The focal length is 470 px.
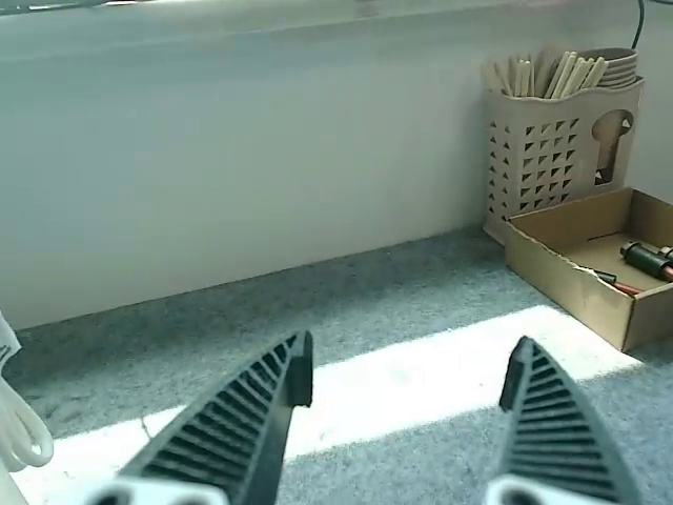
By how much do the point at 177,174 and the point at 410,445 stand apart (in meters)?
0.313

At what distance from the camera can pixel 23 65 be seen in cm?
36.6

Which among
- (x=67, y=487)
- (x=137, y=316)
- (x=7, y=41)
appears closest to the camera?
(x=67, y=487)

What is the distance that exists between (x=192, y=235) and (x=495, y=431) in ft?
1.085

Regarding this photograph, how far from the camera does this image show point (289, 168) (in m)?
0.476

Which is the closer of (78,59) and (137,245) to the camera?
(78,59)

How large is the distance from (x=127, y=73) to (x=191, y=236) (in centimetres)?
15.8

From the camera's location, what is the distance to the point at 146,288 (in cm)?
48.7

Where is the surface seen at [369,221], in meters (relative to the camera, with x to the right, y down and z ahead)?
(0.023, -0.035, 0.532)

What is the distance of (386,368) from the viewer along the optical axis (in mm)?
372

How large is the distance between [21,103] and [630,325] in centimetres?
50.6

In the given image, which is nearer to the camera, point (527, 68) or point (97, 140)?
point (97, 140)

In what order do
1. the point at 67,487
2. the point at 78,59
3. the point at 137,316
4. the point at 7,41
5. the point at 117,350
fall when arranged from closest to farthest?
1. the point at 67,487
2. the point at 7,41
3. the point at 78,59
4. the point at 117,350
5. the point at 137,316

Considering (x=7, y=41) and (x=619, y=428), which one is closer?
(x=619, y=428)

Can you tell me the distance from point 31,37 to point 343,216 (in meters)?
0.309

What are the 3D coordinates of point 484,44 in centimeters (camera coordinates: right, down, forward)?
(13.6, -20.9, 47.7)

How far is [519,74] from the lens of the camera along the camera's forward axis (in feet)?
1.588

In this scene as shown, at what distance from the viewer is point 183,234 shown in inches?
18.60

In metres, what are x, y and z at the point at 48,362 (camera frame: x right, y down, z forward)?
(-0.264, 0.096, 0.419)

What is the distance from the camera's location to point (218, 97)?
0.423 meters

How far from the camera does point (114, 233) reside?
0.452 meters

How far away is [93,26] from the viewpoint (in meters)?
0.358

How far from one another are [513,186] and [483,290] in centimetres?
12.0
